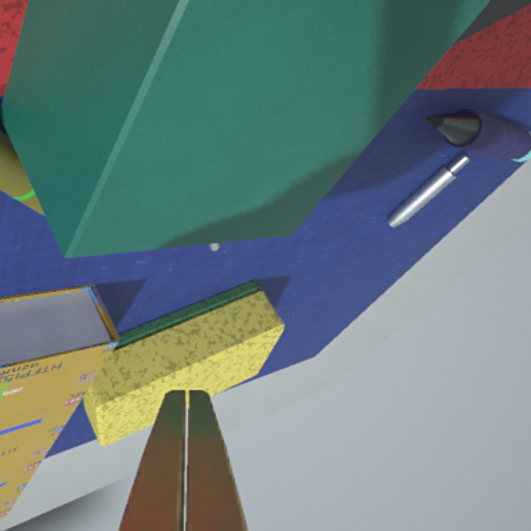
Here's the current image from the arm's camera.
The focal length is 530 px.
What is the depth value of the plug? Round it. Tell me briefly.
Roughly 28 cm from the viewpoint.
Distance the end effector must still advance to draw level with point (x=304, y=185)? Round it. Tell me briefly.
About 4 cm.
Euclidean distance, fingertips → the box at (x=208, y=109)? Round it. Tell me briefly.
5 cm away.
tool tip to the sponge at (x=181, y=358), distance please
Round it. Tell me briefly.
Approximately 15 cm.
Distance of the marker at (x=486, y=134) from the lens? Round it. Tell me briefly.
23 cm.
